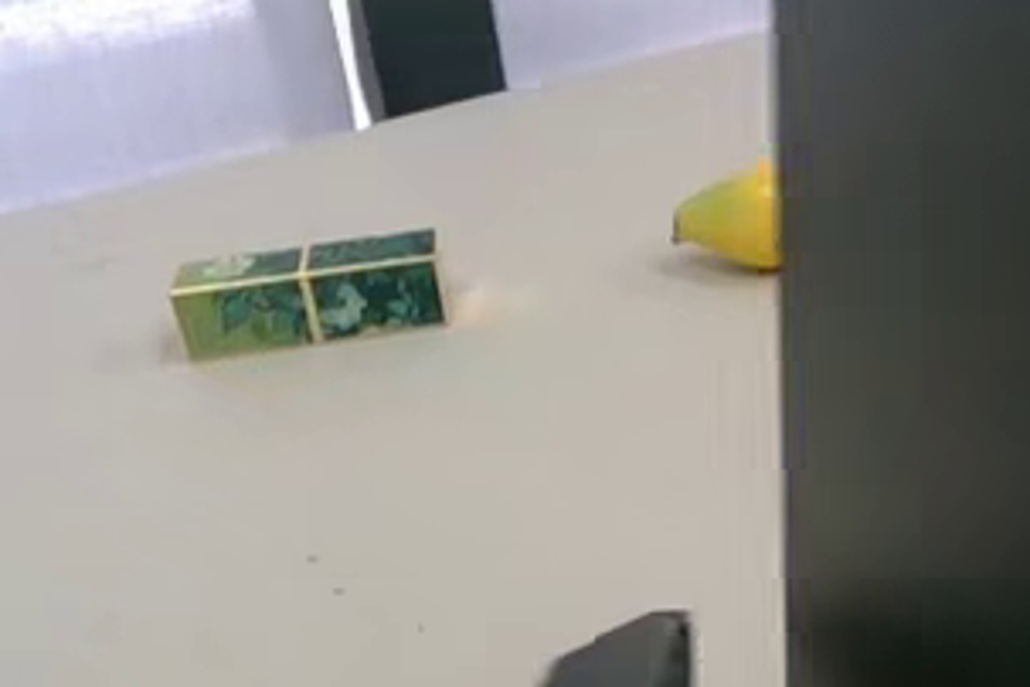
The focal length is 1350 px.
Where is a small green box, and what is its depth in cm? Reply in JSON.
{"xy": [338, 287], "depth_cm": 36.3}
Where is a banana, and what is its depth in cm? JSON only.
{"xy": [729, 215], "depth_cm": 37.1}
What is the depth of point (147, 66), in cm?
62.6
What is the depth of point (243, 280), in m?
0.36
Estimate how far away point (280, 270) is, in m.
0.36
